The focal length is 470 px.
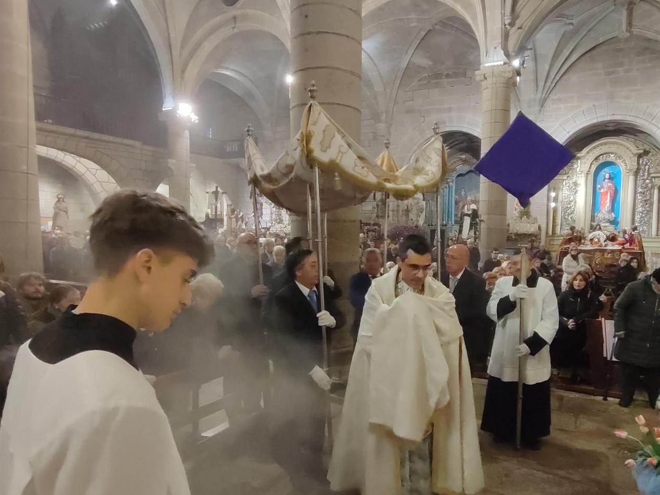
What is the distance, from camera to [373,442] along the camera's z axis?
2727mm

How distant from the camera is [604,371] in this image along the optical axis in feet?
17.2

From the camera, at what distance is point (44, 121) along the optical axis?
16056 millimetres

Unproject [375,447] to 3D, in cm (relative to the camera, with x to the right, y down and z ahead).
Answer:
(29, 122, 273)

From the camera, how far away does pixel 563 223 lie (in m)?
17.3

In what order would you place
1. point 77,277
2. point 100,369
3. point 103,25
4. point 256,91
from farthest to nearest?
1. point 256,91
2. point 103,25
3. point 77,277
4. point 100,369

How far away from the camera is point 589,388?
530 centimetres

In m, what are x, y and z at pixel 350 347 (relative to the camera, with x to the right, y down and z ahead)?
(0.24, 1.06, 4.84)

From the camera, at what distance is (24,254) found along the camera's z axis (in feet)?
21.0

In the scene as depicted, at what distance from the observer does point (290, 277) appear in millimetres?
3772

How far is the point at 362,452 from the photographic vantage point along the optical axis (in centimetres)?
294

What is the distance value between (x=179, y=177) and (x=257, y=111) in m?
8.25

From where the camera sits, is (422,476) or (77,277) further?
(77,277)

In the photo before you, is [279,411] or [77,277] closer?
[279,411]

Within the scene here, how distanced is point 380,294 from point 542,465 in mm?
2296

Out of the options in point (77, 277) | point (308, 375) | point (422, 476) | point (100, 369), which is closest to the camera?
point (100, 369)

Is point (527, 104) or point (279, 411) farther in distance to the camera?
point (527, 104)

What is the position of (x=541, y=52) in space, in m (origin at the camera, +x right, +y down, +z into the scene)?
(7.26, -6.61, 15.69)

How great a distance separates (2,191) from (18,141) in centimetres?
63

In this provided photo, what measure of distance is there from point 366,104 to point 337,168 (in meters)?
16.6

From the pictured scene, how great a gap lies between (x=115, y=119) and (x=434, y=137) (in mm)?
16355

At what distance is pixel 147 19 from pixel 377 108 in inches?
316

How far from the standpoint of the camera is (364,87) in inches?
732
